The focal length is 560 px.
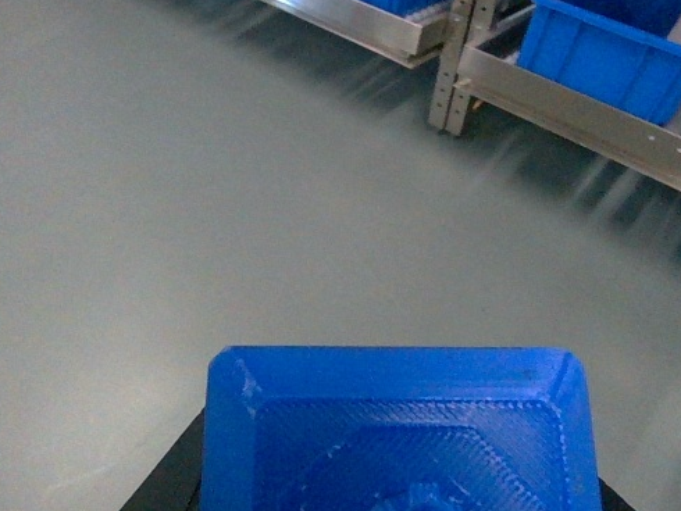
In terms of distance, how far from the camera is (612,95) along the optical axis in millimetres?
1179

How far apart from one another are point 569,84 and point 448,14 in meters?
0.383

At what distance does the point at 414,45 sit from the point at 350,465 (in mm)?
1440

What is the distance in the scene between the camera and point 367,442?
63 mm

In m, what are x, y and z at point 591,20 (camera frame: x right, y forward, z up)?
(0.487, 1.108, 0.459)

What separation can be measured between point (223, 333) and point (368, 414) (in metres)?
1.193

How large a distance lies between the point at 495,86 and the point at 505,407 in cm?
135.3

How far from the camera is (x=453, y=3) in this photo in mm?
1400

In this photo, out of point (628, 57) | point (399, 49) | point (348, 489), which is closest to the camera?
point (348, 489)

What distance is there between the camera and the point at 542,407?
0.066 m

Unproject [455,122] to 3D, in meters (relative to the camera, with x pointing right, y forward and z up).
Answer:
(0.329, 1.634, 0.384)

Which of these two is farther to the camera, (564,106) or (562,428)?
(564,106)

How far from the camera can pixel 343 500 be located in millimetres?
61

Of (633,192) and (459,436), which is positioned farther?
(633,192)

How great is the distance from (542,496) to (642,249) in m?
1.563

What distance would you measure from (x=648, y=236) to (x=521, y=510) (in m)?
1.607

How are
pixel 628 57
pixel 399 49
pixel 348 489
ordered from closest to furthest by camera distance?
pixel 348 489
pixel 628 57
pixel 399 49

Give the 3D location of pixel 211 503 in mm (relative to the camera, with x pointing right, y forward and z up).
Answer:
(-15, 64, -29)

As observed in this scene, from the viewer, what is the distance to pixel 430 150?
164.9 centimetres

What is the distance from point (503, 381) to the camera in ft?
0.221

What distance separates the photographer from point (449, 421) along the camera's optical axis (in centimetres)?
6.5

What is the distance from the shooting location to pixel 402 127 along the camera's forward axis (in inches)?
67.46

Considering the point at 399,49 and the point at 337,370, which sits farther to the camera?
the point at 399,49
